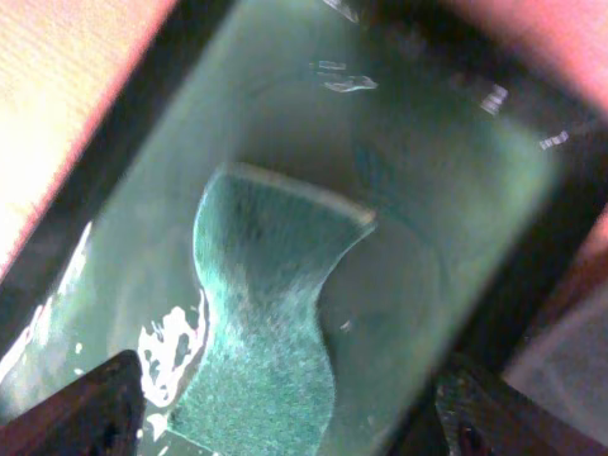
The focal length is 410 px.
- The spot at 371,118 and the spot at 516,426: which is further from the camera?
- the spot at 371,118
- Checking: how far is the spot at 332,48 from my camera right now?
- 0.192 meters
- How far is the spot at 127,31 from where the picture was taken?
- 0.184 meters
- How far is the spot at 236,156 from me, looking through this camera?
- 0.189 meters
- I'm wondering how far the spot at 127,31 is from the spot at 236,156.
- 0.075 meters
